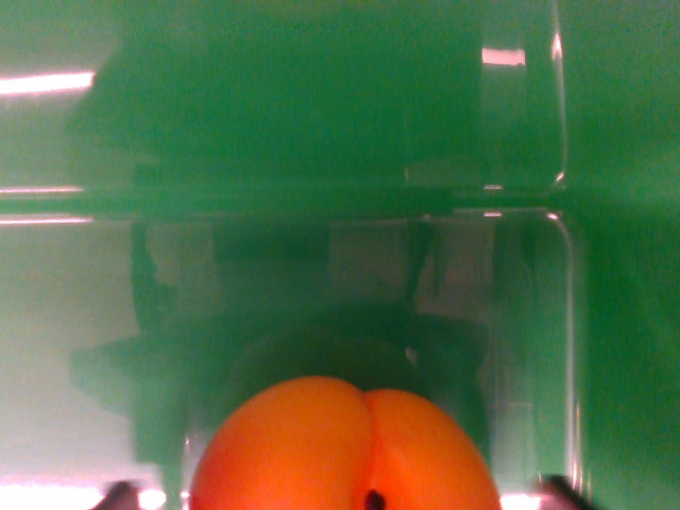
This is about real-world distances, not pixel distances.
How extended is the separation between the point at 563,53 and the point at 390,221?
5.7cm

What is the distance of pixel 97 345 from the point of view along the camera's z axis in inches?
6.04

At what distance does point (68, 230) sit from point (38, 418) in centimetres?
4.5

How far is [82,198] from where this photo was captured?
0.149 m

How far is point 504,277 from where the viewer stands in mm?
161

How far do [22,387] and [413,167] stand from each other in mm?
105

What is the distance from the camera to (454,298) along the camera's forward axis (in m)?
0.161

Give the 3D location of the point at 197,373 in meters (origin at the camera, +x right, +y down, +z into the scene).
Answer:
(-0.035, 0.027, 0.156)

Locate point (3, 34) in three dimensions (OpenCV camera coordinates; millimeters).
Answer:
(-75, -50, 144)

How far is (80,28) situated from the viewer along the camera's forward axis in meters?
0.146

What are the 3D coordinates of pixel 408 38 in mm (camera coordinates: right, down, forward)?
(15, -52, 153)

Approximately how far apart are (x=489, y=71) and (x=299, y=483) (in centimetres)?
10.3

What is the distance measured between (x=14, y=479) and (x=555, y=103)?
15.7 centimetres

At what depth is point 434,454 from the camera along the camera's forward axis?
0.122 metres

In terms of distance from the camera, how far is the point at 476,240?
15.9cm

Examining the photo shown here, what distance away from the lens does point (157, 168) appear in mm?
150

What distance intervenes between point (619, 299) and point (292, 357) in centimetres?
8.2

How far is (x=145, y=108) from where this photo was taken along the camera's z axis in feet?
0.487
